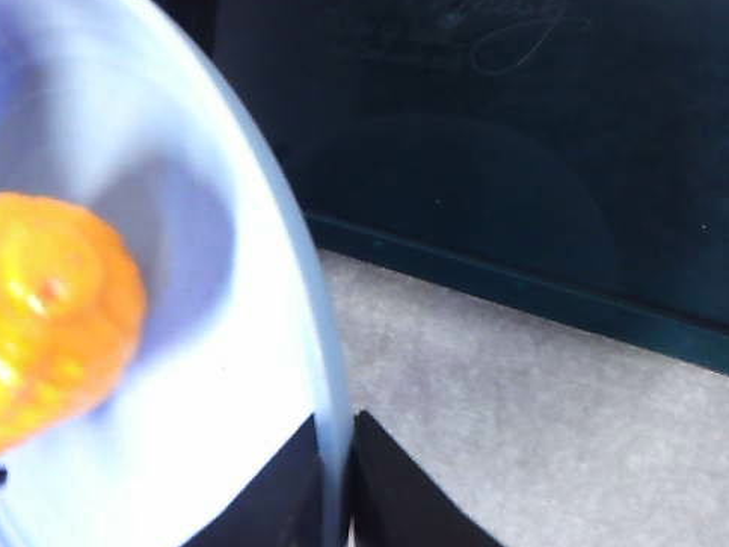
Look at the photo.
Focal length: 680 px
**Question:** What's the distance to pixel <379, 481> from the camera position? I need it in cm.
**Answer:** 9.3

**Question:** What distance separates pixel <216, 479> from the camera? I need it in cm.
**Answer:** 15.6

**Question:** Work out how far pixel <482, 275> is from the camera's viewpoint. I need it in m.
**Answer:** 0.209

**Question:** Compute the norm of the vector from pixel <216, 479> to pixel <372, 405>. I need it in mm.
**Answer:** 86

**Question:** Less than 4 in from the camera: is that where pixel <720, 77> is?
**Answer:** No

